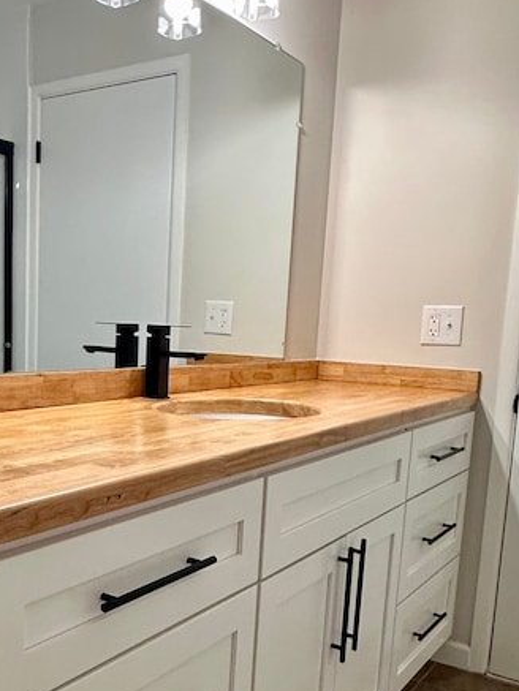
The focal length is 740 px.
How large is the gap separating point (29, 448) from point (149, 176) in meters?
0.99

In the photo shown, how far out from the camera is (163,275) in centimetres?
185

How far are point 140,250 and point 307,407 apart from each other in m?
0.54

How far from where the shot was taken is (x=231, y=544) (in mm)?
1061

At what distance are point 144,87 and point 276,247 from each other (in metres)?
0.64

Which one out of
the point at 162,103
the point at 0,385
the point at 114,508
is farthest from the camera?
the point at 162,103

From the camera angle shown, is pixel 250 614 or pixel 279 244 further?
pixel 279 244

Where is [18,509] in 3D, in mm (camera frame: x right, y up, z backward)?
(-228, -155, -669)

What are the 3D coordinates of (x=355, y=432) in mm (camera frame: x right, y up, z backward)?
(175, -166, -1402)

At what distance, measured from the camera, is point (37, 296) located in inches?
57.7

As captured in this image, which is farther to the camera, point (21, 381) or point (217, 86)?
point (217, 86)

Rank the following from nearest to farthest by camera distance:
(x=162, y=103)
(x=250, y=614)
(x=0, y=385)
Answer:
(x=250, y=614)
(x=0, y=385)
(x=162, y=103)

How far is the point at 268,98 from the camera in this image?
7.18 ft

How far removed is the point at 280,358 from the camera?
2.29 metres

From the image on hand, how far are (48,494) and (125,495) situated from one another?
116 mm

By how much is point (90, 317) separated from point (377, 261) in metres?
1.11

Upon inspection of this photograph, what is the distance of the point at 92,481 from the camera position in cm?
78

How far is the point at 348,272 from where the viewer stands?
248 cm

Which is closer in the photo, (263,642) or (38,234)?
(263,642)

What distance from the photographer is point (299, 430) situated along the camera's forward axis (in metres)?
1.25

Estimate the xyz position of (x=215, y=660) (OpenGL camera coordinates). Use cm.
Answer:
(-6, -46, -103)

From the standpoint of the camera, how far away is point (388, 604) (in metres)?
1.68

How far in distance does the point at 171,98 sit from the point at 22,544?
1.40 meters
